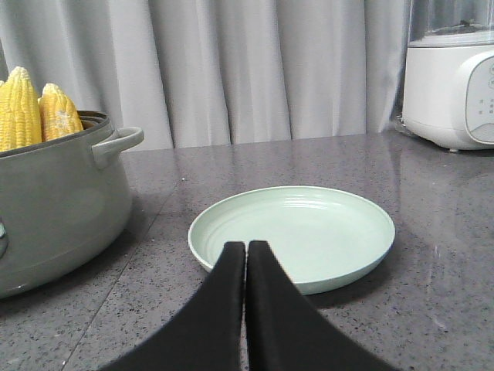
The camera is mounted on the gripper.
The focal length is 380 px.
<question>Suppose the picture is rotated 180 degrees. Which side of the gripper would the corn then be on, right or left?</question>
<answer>Right.</answer>
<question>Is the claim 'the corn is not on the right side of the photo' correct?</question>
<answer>Yes.</answer>
